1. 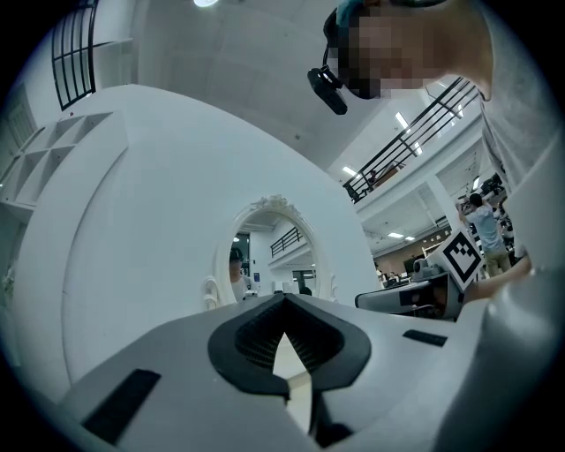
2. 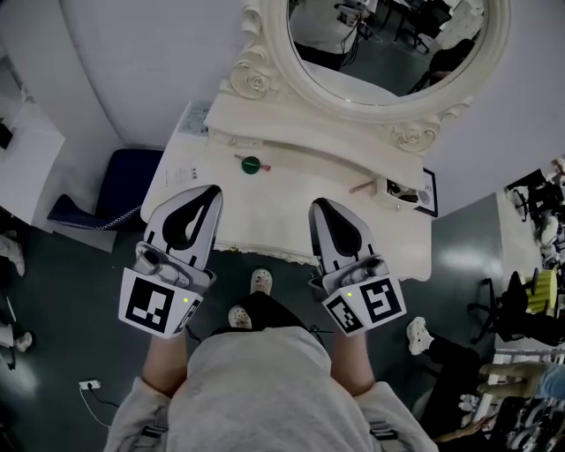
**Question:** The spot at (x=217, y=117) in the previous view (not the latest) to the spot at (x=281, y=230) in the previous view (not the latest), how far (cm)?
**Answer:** 131.3

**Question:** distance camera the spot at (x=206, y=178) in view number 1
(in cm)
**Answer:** 65.4

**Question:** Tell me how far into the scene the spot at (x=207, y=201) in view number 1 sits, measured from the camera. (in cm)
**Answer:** 59.6

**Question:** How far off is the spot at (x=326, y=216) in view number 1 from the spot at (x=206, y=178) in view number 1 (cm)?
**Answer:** 84.0

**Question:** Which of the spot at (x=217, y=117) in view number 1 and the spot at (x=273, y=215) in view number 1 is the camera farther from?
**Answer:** spot at (x=217, y=117) in view number 1

